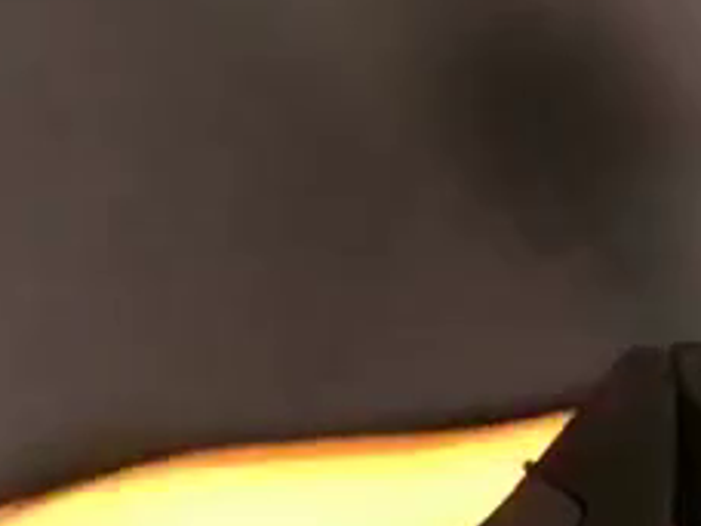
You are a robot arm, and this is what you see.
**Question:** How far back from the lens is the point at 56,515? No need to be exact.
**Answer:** 20 cm.

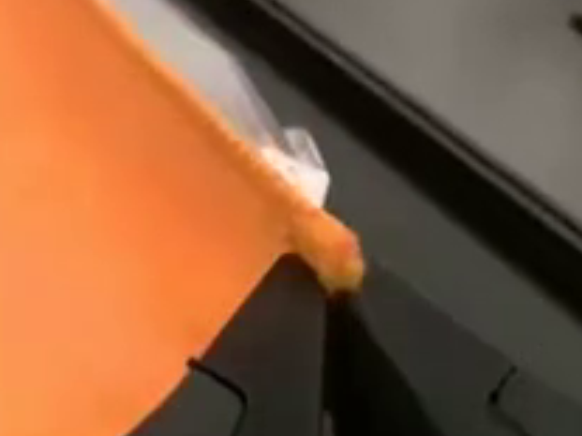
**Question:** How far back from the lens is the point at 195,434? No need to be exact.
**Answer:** 6 cm.

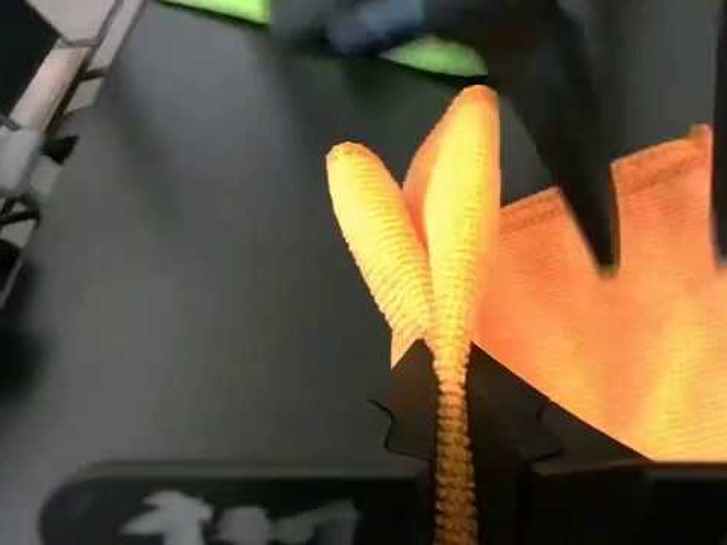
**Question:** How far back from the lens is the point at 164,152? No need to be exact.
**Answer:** 29 cm.

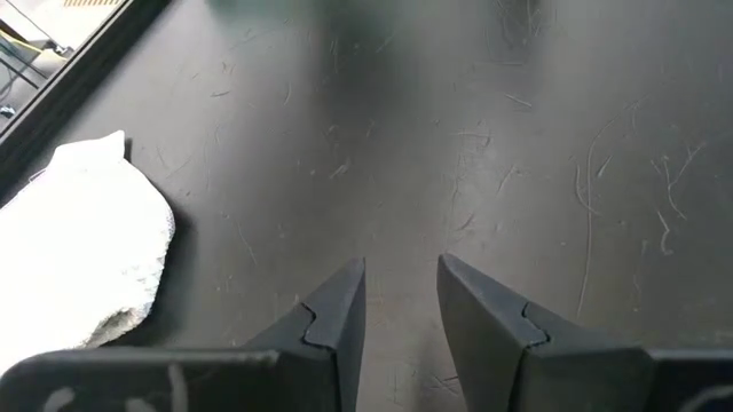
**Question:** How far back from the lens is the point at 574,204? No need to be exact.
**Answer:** 17 cm.

